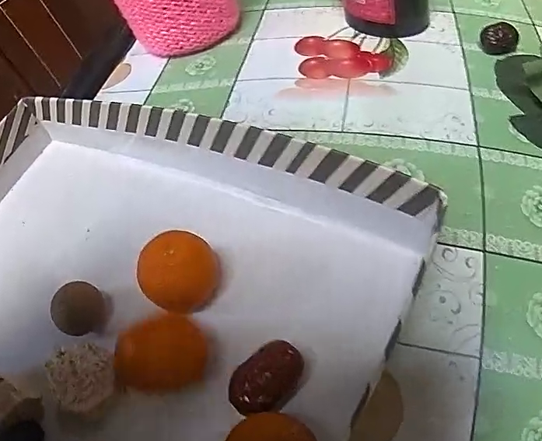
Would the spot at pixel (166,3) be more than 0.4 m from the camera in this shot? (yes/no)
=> No
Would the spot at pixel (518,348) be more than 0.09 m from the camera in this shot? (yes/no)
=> Yes
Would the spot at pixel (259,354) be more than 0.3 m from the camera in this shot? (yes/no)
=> No
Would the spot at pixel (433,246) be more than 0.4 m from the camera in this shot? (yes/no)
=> No
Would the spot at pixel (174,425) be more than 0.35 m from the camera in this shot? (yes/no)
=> No
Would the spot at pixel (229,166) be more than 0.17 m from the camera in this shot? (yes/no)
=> Yes
